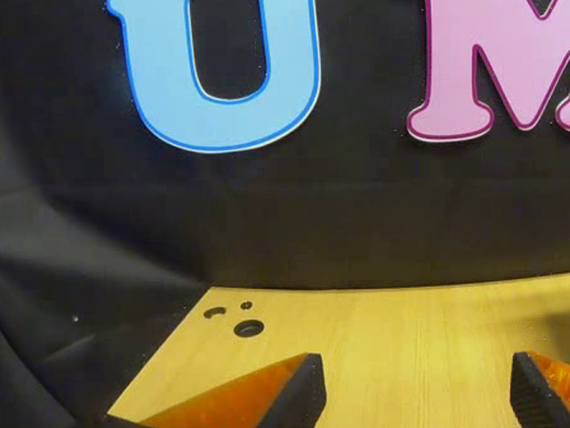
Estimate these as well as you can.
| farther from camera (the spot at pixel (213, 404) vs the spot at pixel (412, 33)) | the spot at pixel (412, 33) |
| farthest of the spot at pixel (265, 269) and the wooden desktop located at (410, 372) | the spot at pixel (265, 269) |
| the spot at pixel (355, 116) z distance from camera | 504 millimetres |
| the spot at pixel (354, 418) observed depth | 437 millimetres |
